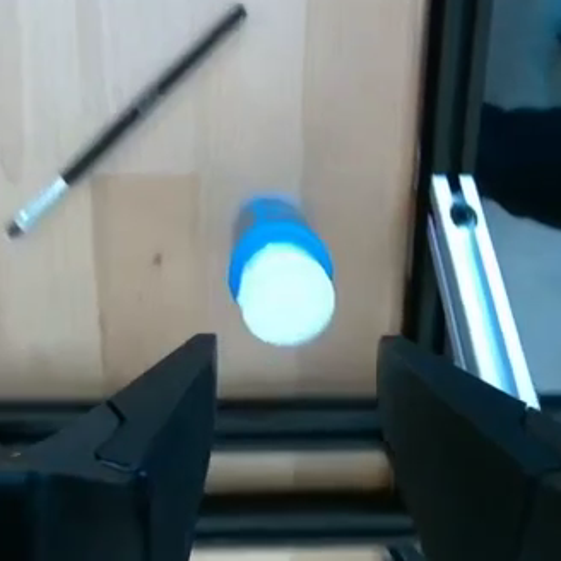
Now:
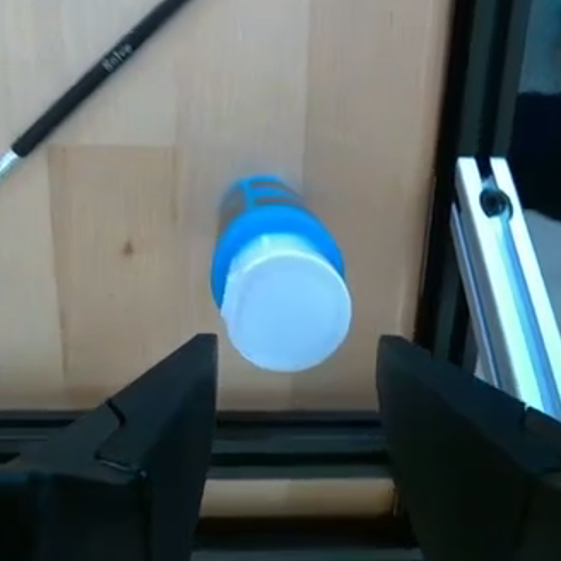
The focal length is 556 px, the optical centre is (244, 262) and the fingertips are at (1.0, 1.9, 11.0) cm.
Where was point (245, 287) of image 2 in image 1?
[252, 289]
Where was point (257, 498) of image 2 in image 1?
[265, 472]
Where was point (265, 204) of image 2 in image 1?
[270, 219]
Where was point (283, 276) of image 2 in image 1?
[283, 278]
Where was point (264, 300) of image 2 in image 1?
[268, 299]
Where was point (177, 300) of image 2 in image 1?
[198, 301]
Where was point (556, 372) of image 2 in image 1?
[513, 359]
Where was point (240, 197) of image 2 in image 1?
[249, 214]
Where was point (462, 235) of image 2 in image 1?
[437, 242]
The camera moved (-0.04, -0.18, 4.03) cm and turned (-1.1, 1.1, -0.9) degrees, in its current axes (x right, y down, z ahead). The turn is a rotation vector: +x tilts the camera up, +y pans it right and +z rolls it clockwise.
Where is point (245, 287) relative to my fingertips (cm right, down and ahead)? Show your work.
Same point in image 1: (252, 289)
Lens distortion: small, but the parallax is too slight for a reliable depth
Depth by eye ≈ 11.5 cm
Right of the camera = (x - centre x) * depth / focal length = (245 - 244) * 11.5 / 556 = 0.0 cm
Down from the camera = (y - centre y) * depth / focal length = (287 - 262) * 11.5 / 556 = 0.5 cm
Offset = (right, down, depth) - fingertips = (0.0, 0.5, 11.5) - (1.0, 1.9, 11.0) = (-1.0, -1.4, 0.5) cm
Between the fingers? maybe
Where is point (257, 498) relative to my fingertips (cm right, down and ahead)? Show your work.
Same point in image 1: (265, 472)
Lens distortion: small
With the camera's turn undone = (265, 472) rotated by (1.1, -1.1, 0.9) degrees = (251, 460)
Disparity in y = 460 - 498 = -38 px
Pixels from centre = 460 - 262 = 198 px
Depth = (focal length * move down - pixels from centre * move ahead) / disparity = (556 * (-0.18) - 198 * 4.03) / (-38) = (-100.08 - 797.94) / (-38) = -898.02 / (-38) = 23.6 cm
Right of the camera = (x - centre x) * depth / focal length = (257 - 244) * 23.6 / 556 = 0.6 cm
Down from the camera = (y - centre y) * depth / focal length = (498 - 262) * 23.6 / 556 = 10.0 cm
Offset = (right, down, depth) - fingertips = (0.6, 10.0, 23.6) - (1.0, 1.9, 11.0) = (-0.4, 8.1, 12.6) cm
Between the fingers? no
